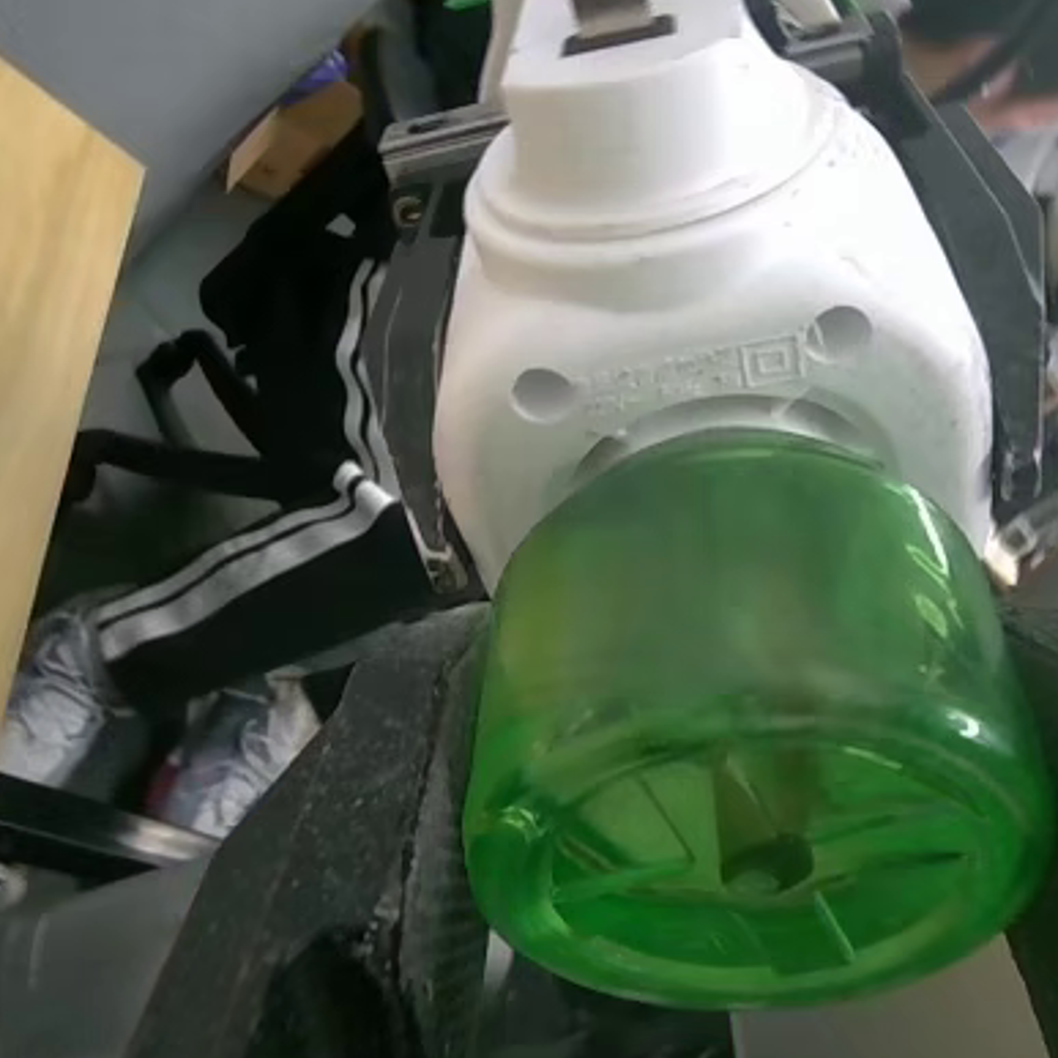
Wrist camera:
> Does the bottle need to be pushed right or left to be horizontally centred in the photo?
left
> Is the bottle small enough across to fit between gripper fingers set to 1.7 centimetres? Return a boolean.
false
> To get the bottle to the heater, which way does it have to go in the frame: down or up?
up
